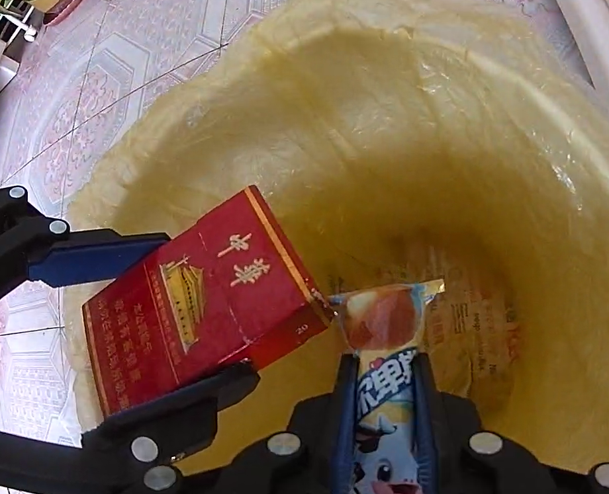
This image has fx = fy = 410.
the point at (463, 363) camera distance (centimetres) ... 34.5
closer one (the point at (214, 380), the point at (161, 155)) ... point at (214, 380)
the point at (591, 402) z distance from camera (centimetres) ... 13.0
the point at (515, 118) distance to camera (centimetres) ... 13.1
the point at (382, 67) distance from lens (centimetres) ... 16.1
